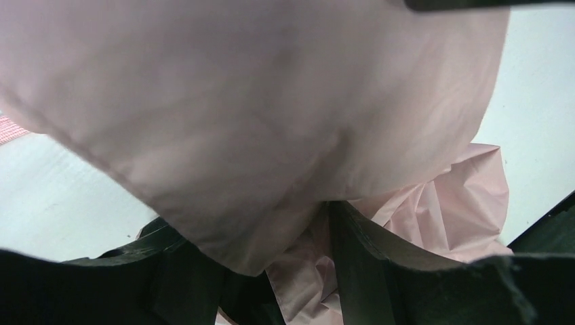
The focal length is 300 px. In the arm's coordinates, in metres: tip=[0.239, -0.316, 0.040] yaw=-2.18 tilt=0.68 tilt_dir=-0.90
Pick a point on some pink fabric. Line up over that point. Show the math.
Pink fabric: at (444, 213)
Where the gripper would land: (282, 198)
Error right in the picture ≈ 0.096 m
Error up in the picture ≈ -0.016 m
Picture right, in the arm's axes = (cos(yaw), sin(yaw)) = (cos(-2.18), sin(-2.18)) = (-0.572, -0.820)
Picture up, in the arm's axes = (-sin(yaw), cos(yaw)) = (0.820, -0.572)
Move = error right × picture right + error up × picture up = 0.096 × (-0.572, -0.820) + (-0.016) × (0.820, -0.572) = (-0.068, -0.070) m
Target = tip + move = (0.239, -0.316) + (-0.068, -0.070) = (0.171, -0.386) m
Distance to move = √((-0.068)² + (-0.070)²) = 0.098 m
Lined up already (within 0.02 m)? 0.098 ≥ 0.02, so no
